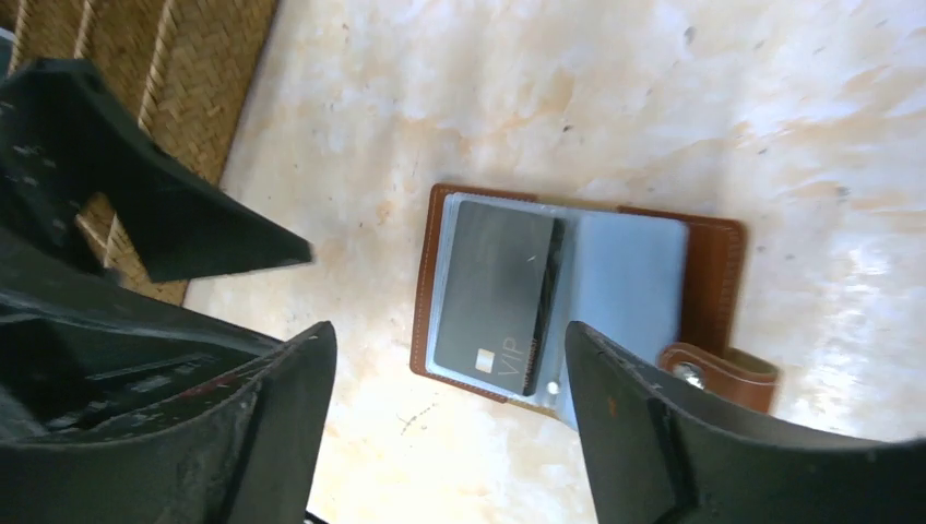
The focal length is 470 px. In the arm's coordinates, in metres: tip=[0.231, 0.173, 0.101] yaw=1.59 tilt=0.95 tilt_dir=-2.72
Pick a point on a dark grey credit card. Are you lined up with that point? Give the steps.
Dark grey credit card: at (499, 251)
Spot straight below the gripper: (535, 306)
Offset right in the image ~ -0.018 m
Offset up in the image ~ 0.025 m
Image right, in the arm's axes = (cos(yaw), sin(yaw)) = (cos(1.59), sin(1.59)) = (-0.019, 1.000)
Image up, in the arm's axes = (-sin(yaw), cos(yaw)) = (-1.000, -0.019)
Move = offset right * image right + offset up * image up = -0.018 * (-0.019, 1.000) + 0.025 * (-1.000, -0.019) = (-0.025, -0.018) m
New position = tip + move = (0.231, 0.173) + (-0.025, -0.018) = (0.206, 0.155) m
Length of the move = sqrt((-0.025)**2 + (-0.018)**2) = 0.031 m
Lined up (within 0.02 m)? 0.031 >= 0.02, so no
